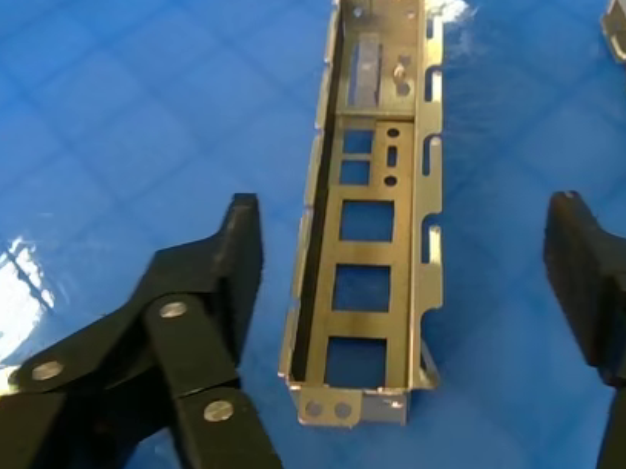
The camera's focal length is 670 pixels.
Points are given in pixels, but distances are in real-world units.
[request] how far is it the spot at (x=445, y=192) to the spot at (x=238, y=408)
Tell me briefly.
[reply] Approximately 0.118 m.
[request] how far is it the spot at (x=75, y=466) to the spot at (x=594, y=144)
Tell me briefly.
[reply] Approximately 0.165 m.
[request] how far is it the spot at (x=169, y=337) to the spot at (x=192, y=382)
Tell me briefly.
[reply] Approximately 0.013 m.
[request] Camera-to-spot at (x=192, y=382) range? Tell me briefly.
[reply] Around 0.100 m.
